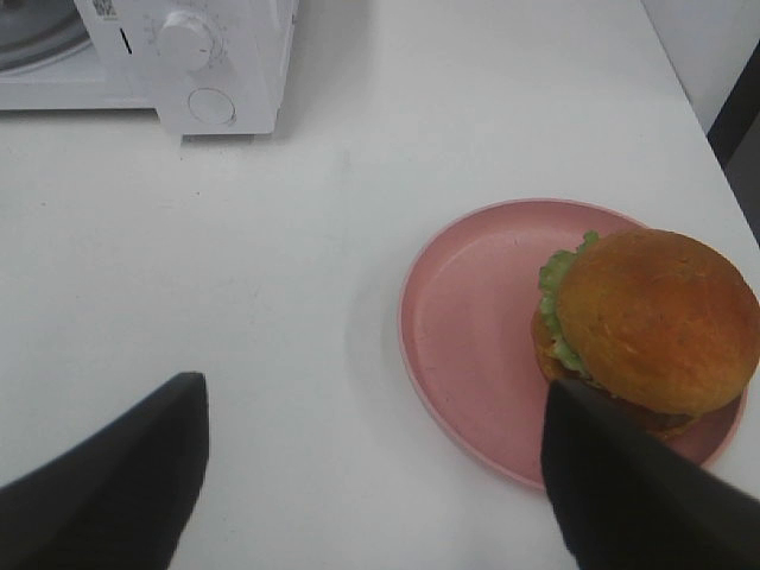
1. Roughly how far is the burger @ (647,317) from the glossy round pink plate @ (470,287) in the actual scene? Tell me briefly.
About 136 mm, straight-line.
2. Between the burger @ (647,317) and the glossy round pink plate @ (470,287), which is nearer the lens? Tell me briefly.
The burger sits closer.
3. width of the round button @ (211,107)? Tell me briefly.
Around 34 mm across.
